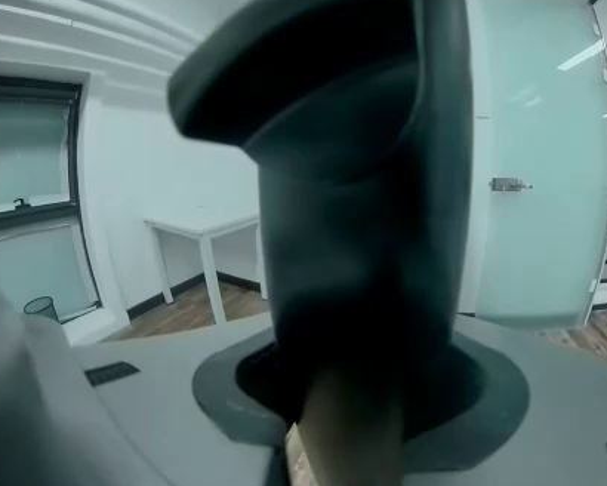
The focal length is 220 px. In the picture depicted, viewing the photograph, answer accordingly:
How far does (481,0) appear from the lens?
1.905ft

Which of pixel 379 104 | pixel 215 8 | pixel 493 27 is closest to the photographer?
pixel 379 104

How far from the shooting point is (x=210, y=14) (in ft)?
4.96

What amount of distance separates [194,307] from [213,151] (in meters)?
1.37

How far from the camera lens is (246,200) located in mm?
1905

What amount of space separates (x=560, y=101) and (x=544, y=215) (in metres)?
0.73

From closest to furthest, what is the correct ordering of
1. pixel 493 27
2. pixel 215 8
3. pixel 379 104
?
pixel 379 104
pixel 493 27
pixel 215 8

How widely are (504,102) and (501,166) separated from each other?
1.290 ft

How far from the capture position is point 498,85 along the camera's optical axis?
0.76m

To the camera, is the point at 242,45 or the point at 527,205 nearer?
the point at 242,45

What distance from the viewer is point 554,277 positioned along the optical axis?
0.91 meters

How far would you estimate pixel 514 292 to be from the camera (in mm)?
1082

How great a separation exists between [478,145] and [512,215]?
1.580 ft

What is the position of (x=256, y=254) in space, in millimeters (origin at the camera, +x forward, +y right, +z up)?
(2026, -407, -100)

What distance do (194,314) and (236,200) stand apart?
1008mm

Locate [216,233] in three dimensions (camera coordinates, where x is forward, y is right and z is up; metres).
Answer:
(1.431, -0.545, 0.049)

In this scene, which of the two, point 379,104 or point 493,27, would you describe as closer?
point 379,104

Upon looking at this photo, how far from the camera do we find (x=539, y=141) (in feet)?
2.42

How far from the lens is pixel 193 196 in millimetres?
2103

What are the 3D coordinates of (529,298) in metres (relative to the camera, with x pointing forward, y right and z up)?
(1.039, 1.450, -0.466)

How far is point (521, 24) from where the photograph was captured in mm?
513

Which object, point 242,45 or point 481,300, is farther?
point 481,300

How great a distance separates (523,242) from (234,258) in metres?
2.32
